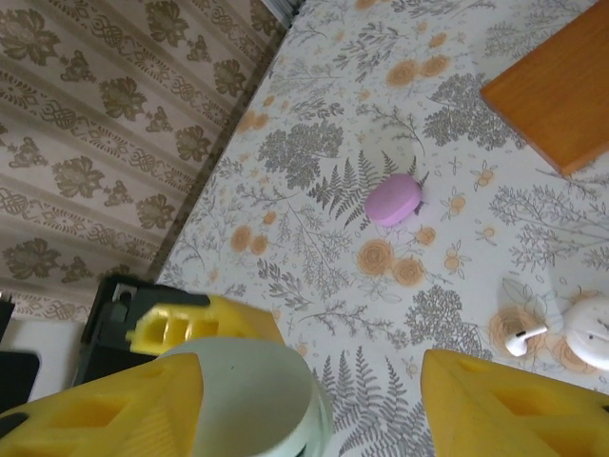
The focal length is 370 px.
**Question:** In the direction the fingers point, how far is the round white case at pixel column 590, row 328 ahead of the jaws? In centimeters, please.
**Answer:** 12.8

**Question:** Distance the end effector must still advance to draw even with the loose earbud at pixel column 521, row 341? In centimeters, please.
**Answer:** 14.8

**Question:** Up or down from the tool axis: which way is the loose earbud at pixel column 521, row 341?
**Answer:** down

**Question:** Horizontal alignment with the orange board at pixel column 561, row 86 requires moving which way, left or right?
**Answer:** right

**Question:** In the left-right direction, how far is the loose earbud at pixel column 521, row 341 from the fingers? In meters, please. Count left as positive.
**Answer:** -0.164

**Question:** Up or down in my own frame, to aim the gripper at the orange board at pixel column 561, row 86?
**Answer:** up

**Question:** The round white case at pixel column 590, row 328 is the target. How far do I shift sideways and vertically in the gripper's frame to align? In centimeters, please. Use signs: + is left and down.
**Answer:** -19.4, 9.7

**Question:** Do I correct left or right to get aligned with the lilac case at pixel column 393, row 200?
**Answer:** right

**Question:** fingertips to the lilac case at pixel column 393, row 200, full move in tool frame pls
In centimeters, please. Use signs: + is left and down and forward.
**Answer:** -8.8, 6.2, 28.2

